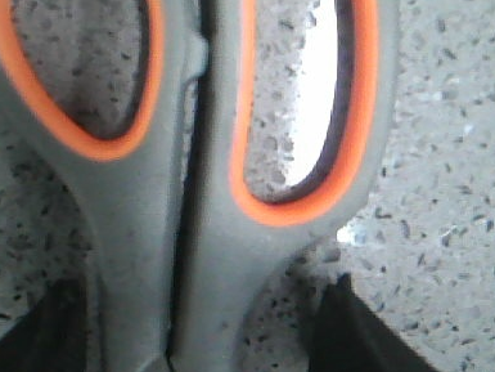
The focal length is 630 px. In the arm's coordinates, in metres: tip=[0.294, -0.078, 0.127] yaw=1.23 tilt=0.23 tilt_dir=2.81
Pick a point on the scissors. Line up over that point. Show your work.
Scissors: pixel (169, 353)
Spot straight below the gripper: (200, 323)
Error right in the image ≈ -0.006 m
Error up in the image ≈ -0.006 m
Image right, in the arm's axes = (cos(yaw), sin(yaw)) = (cos(1.23), sin(1.23)) = (0.334, 0.942)
Image up, in the arm's axes = (-sin(yaw), cos(yaw)) = (-0.942, 0.334)
Move = error right × image right + error up × image up = -0.006 × (0.334, 0.942) + (-0.006) × (-0.942, 0.334) = (0.004, -0.008) m
Target = tip + move = (0.294, -0.078) + (0.004, -0.008) = (0.298, -0.086) m
Distance to move = √(0.004² + (-0.008)²) = 0.009 m
Lined up before moving (within 0.02 m)? 0.009 < 0.02, so yes
